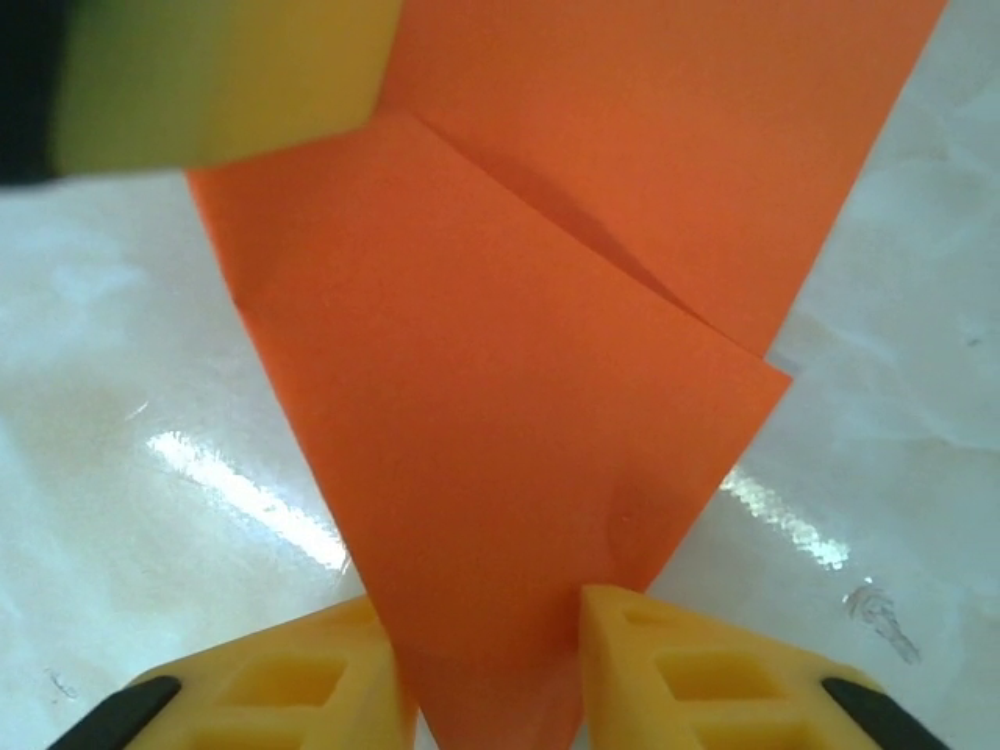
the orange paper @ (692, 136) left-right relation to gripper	Right.
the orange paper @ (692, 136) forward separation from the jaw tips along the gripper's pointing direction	1 in.
